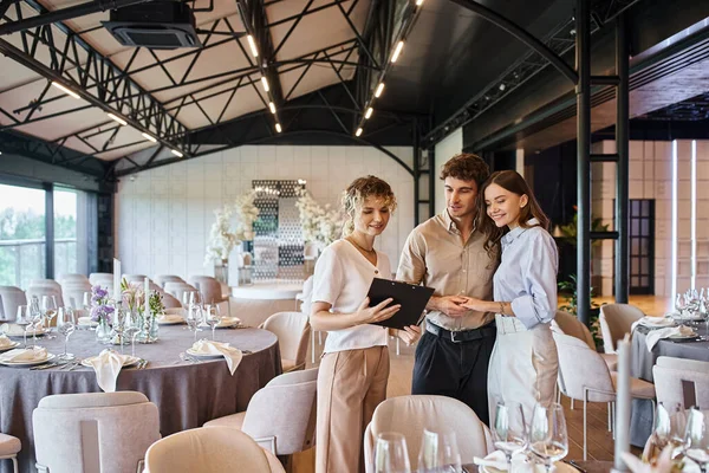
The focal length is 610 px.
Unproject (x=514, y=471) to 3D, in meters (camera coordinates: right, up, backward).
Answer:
(0.44, -0.64, -1.67)

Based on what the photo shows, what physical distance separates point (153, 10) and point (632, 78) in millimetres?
4964

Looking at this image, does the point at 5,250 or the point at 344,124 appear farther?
the point at 344,124

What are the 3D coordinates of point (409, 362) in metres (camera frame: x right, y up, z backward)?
(0.72, -1.65, -7.96)

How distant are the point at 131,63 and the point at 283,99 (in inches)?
259

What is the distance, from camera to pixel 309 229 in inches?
454

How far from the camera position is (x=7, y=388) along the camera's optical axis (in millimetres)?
3494

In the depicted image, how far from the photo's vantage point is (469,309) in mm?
2648

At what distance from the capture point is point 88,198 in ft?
50.9

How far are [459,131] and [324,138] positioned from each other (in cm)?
472

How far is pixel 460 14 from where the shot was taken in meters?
8.05

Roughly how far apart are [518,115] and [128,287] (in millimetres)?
6795

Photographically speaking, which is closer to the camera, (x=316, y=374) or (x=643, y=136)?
(x=316, y=374)

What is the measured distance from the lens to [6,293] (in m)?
7.78

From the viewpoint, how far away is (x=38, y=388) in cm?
348

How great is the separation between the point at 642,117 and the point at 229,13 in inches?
391

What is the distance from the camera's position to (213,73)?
36.2 feet

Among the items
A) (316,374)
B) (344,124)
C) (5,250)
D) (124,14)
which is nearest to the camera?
(316,374)

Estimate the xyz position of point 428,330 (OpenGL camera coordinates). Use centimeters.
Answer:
(36, -46, -298)

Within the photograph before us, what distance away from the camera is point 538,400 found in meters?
2.60

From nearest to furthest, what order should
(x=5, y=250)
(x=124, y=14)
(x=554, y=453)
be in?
(x=554, y=453) → (x=124, y=14) → (x=5, y=250)

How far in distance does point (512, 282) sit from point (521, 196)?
1.21 ft
